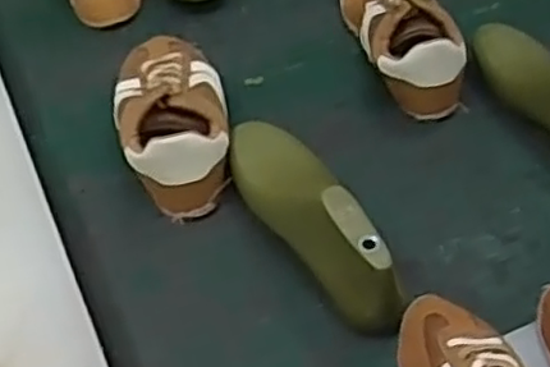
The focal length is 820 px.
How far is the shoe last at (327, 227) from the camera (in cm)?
70.0
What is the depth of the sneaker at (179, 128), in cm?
79.3
